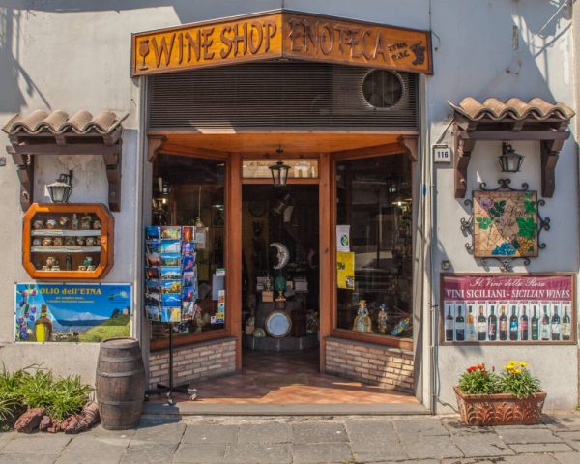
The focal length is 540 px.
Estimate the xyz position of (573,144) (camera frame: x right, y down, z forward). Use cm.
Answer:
(342, -106, 652)

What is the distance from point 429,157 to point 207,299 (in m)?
3.67

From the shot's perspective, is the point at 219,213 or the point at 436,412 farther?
the point at 219,213

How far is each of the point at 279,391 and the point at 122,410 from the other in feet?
7.01

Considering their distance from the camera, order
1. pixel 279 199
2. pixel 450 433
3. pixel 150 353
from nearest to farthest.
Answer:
1. pixel 450 433
2. pixel 150 353
3. pixel 279 199

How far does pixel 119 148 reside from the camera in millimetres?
6371

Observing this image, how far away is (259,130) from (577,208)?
155 inches

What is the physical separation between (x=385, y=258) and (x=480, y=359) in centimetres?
181

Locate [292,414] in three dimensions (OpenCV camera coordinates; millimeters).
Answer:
(28, 2115, 6266)

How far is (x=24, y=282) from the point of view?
6586mm

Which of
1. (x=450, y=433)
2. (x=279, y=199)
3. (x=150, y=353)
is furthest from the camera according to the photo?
(x=279, y=199)

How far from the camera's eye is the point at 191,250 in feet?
22.0

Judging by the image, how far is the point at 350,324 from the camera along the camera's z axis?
7801 millimetres

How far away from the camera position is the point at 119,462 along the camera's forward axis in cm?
510

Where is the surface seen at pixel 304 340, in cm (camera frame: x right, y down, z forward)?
(25, 192, 954)

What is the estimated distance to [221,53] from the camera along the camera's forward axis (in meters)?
6.28

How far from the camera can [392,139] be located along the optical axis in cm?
695

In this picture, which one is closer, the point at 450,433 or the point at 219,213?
the point at 450,433

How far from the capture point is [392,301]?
7340mm

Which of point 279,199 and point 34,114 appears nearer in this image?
point 34,114

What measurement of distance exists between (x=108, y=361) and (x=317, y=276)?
4903 mm

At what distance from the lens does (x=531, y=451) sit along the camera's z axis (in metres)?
5.30

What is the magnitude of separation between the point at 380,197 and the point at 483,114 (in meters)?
1.94
